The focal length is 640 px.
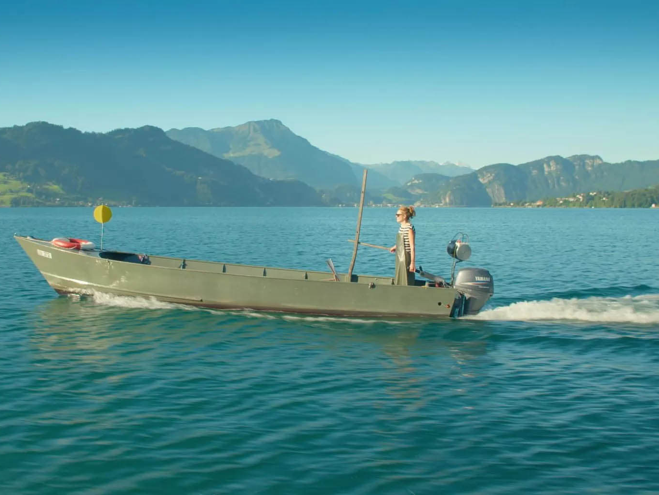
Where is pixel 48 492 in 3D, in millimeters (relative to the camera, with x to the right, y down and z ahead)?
(-3628, 3164, 8061)

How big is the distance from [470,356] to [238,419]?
723 centimetres

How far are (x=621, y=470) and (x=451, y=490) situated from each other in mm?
2692

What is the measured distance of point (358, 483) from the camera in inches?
341

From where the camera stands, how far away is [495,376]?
14.3 metres

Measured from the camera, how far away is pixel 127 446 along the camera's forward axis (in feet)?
31.6

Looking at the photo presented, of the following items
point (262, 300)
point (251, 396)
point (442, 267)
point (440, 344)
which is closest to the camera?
point (251, 396)

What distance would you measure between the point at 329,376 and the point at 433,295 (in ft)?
21.5

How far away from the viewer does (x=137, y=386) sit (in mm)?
12810

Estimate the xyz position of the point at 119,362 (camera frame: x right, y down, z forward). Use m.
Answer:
(-4.92, 2.68, 14.67)

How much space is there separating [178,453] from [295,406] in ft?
9.61

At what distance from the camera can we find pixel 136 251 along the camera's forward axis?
161 feet

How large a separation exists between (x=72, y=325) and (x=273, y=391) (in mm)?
8824

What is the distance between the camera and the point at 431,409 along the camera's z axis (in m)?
11.9

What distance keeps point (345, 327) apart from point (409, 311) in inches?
83.7

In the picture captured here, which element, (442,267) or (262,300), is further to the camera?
(442,267)

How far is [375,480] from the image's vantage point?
876 centimetres

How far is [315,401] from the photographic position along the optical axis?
12.2 metres

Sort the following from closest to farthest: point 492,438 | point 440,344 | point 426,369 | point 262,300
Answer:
1. point 492,438
2. point 426,369
3. point 440,344
4. point 262,300

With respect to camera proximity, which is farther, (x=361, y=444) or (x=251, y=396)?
(x=251, y=396)

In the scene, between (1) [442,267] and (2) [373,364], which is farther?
(1) [442,267]

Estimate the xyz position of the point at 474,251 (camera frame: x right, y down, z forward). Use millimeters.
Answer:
(12057, 307, 53845)

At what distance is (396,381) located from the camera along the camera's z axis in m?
13.8
